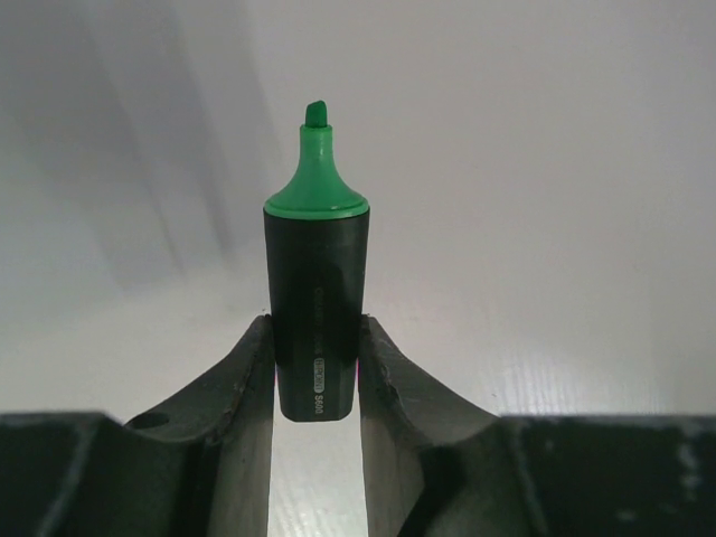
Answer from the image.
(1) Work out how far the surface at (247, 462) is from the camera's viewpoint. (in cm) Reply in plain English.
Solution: I'd estimate 7.9 centimetres.
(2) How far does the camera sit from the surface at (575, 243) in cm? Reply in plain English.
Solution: Around 24.5 centimetres.
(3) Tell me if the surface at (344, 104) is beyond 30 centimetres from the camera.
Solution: No
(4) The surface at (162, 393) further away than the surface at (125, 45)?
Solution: Yes
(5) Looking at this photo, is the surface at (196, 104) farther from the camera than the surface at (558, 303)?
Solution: No
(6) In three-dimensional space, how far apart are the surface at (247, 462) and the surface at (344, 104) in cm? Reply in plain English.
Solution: Best guess: 14.5 centimetres.
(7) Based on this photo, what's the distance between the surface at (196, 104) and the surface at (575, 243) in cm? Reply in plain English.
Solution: I'd say 18.8 centimetres.
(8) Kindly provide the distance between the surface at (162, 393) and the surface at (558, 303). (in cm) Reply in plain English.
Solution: Straight line: 19.2 centimetres.
